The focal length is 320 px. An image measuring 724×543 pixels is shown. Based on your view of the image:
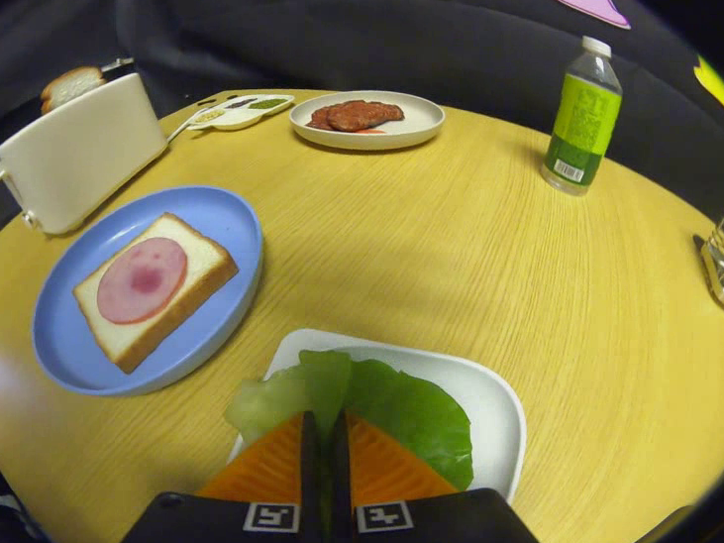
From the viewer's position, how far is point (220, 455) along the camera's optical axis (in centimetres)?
13.5

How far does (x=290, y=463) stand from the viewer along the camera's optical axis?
0.296 feet

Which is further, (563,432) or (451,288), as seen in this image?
(451,288)

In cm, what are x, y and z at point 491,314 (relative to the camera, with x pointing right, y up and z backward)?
(8.6, -3.1, -20.1)

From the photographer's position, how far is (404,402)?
140mm

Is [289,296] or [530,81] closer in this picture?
[289,296]

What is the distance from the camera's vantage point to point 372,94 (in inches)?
17.43

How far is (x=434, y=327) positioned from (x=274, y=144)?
1.109 ft

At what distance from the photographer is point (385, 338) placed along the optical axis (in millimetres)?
190

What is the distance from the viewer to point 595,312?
20.0 centimetres

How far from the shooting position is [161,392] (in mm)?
158

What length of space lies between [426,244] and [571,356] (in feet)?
0.471

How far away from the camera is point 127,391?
13.3cm

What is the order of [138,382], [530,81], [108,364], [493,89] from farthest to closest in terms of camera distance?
1. [493,89]
2. [530,81]
3. [108,364]
4. [138,382]

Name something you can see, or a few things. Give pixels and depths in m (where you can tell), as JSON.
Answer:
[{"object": "bread slice", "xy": [71, 86]}, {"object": "green bottle", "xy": [582, 118]}, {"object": "blue plate", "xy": [84, 356], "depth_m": 0.162}, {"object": "white tray", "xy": [494, 405], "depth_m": 0.156}, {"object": "toaster", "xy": [78, 155], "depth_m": 0.238}, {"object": "leafy greens", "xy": [380, 400], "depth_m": 0.141}]

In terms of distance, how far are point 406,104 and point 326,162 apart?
0.207 meters

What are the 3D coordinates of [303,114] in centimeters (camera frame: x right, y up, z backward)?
(-7.7, 26.0, -41.1)

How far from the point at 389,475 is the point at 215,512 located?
2.22 inches
